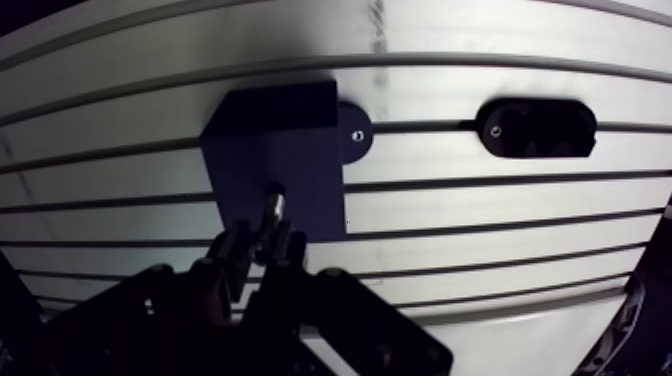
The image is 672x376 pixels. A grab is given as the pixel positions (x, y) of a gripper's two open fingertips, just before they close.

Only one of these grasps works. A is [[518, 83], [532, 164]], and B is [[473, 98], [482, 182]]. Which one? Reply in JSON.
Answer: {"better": "A", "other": "slips"}

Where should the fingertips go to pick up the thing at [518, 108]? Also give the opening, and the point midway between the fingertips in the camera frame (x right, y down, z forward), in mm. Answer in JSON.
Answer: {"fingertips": [[534, 78], [546, 167]], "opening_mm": 77, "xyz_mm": [154, -53, 248]}

